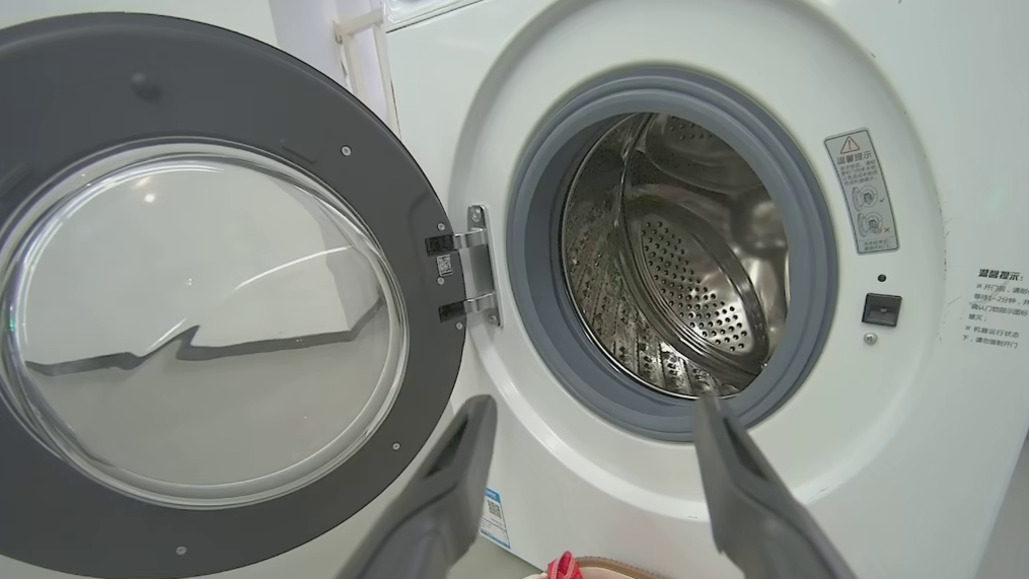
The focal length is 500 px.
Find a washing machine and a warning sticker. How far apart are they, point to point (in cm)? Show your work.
Washing machine: at (729, 192), depth ≈ 69.4 cm
Warning sticker: at (851, 151), depth ≈ 31.5 cm
Gap in the image plane ≈ 8.5 cm
Depth gap = 69.4 - 31.5 = 37.9 cm
Distance = √(gap in the image plane² + depth gap²) = √(8.5² + 37.9²) = 38.8 cm
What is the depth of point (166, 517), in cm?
40.6
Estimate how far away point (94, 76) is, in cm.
31.9
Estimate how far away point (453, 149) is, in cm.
50.4
